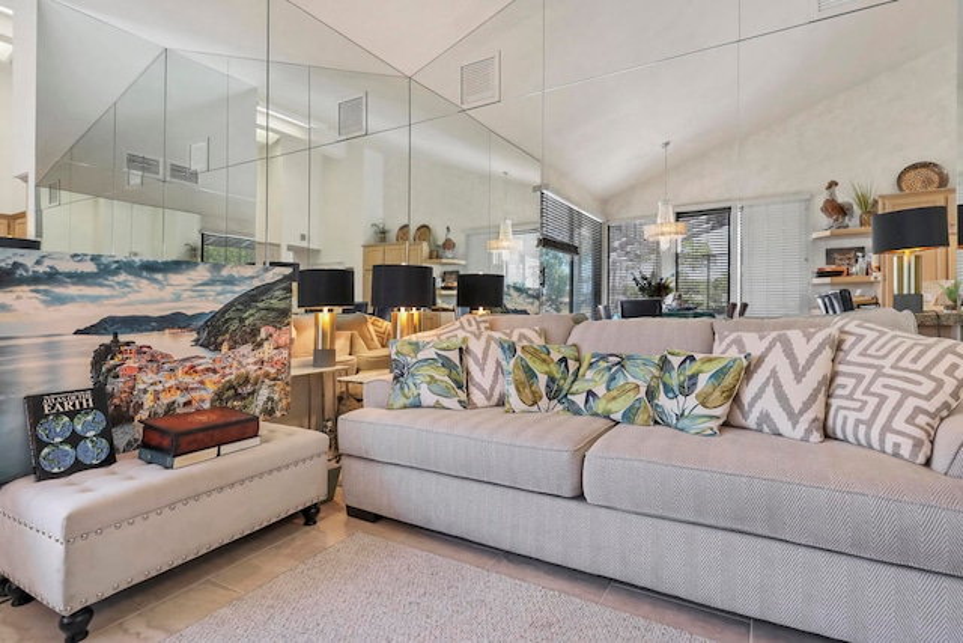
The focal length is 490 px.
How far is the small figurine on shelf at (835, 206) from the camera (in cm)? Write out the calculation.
Edges: (827, 182), (848, 227)
True size ≈ 37.3 cm
Size in the image = √((848 - 827)² + (227 - 182)²) = 50 px
Distance from the camera = focal length · true size / size in the image = 490 · 37.3 / 50 = 365.5 cm
